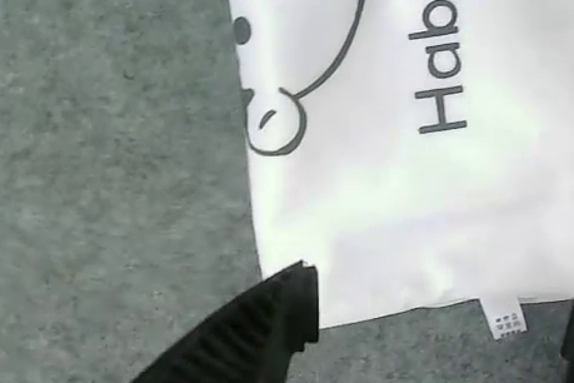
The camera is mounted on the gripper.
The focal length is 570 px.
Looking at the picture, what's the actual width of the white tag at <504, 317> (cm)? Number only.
1.4
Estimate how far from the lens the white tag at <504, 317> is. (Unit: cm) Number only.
22.6
